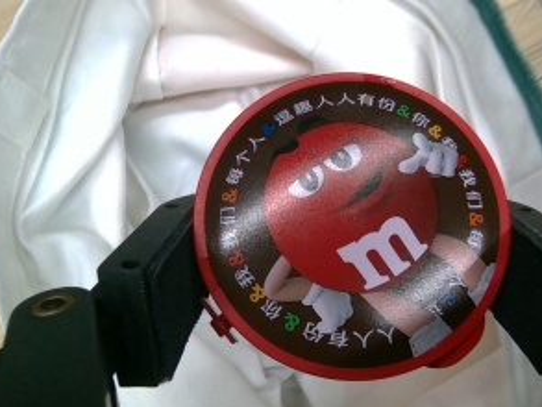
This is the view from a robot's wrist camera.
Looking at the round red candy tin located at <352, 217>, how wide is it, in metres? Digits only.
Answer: 0.068
